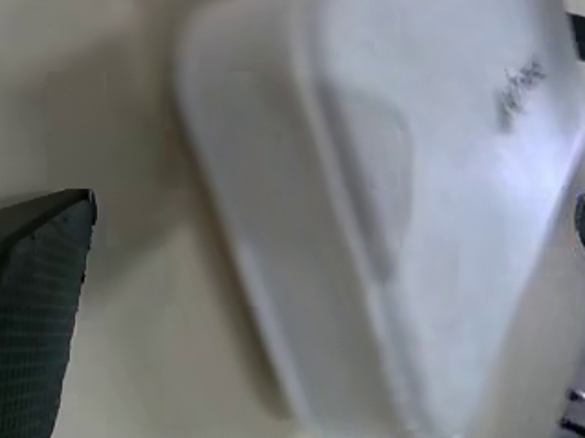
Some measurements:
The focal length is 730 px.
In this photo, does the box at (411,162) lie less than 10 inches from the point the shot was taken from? Yes.
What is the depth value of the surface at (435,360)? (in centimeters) The surface at (435,360) appears at a camera distance of 12.0 centimeters.
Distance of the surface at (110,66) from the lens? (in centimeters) Along the camera's viewing axis, the surface at (110,66) is 11.2 centimeters out.
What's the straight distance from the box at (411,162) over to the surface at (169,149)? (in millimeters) Measured in 3D, the distance from the box at (411,162) to the surface at (169,149) is 40 millimeters.
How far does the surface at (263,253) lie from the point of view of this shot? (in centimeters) The distance between the lens and the surface at (263,253) is 11.8 centimeters.
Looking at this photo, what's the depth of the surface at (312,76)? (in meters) Looking through the camera, the surface at (312,76) is about 0.101 meters away.
